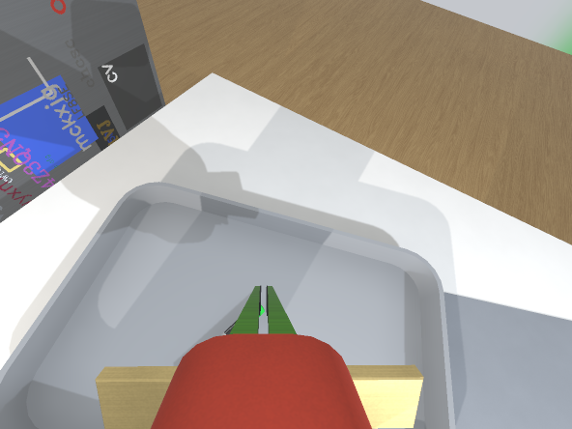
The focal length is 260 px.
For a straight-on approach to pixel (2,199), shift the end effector 346 mm left and 28 mm up.
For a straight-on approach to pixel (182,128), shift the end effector 98 mm left and 114 mm up.
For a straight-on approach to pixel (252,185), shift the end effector 12 mm left and 50 mm up.
